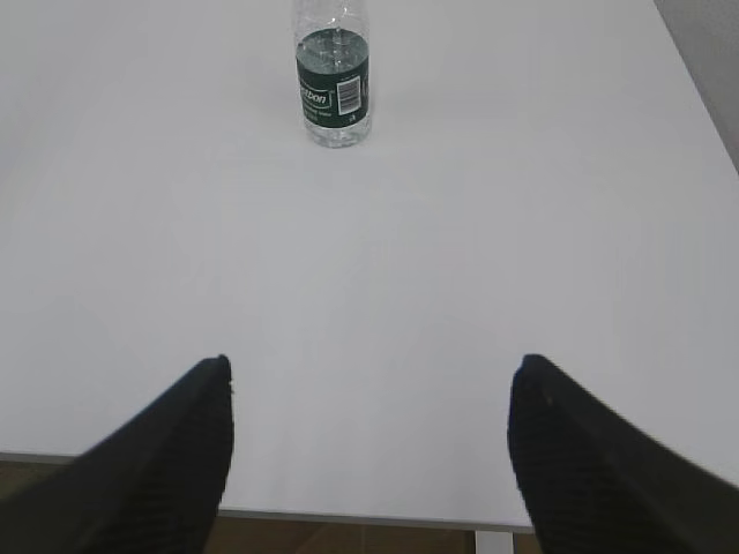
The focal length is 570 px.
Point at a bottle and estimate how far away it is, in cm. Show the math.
Position in the image: (331, 31)
Endpoints: (298, 74), (367, 72)
Size in pixels = √((367 − 298)² + (74 − 72)²) = 69 px
Physical size ≈ 5.5 cm
Depth = focal length × physical size ÷ size in pixels = 570 × 5.5 ÷ 69 = 45.4 cm
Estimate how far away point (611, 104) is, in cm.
53.2
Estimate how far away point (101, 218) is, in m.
0.452
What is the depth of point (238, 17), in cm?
62.9
